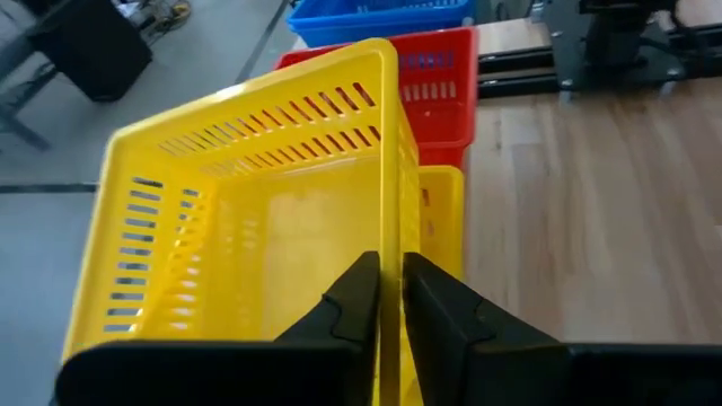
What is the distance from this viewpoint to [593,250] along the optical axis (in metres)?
0.341

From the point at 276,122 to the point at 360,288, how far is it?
11.5cm

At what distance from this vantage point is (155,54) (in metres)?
3.182

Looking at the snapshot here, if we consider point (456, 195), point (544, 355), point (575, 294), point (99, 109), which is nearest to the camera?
point (544, 355)

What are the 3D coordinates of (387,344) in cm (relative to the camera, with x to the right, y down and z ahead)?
(0.6, 3.6, 9.4)

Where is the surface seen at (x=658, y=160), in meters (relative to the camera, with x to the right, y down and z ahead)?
(0.308, -0.048, 0.377)

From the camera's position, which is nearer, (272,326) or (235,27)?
(272,326)

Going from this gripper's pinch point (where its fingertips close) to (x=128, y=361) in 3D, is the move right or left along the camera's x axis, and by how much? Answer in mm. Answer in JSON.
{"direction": "left", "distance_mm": 32}

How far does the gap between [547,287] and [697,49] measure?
0.348m

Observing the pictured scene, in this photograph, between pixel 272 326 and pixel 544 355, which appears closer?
pixel 544 355

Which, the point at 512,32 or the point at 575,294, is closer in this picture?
the point at 575,294

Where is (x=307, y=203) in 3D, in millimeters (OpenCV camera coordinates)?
(-30, -2, 196)

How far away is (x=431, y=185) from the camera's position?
17.5 centimetres

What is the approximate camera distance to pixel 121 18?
2793 millimetres

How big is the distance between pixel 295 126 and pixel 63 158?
308.0cm

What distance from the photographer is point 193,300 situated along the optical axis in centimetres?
20.2

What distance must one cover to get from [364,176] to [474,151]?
30.7 centimetres

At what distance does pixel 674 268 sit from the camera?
0.313m

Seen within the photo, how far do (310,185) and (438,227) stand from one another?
7.2 centimetres

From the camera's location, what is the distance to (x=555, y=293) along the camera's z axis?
0.328 metres

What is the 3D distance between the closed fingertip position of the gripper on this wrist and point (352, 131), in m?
0.083

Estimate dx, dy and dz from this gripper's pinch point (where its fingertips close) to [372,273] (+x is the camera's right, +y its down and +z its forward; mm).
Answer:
(-8, -3, -22)

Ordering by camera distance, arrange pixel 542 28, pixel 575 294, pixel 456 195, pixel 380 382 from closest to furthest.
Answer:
1. pixel 380 382
2. pixel 456 195
3. pixel 575 294
4. pixel 542 28

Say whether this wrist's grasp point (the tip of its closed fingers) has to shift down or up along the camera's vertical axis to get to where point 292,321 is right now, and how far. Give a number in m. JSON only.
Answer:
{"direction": "down", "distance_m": 0.038}

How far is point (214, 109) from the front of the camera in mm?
167

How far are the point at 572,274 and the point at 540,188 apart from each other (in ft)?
0.338

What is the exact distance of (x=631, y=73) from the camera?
1.420 ft
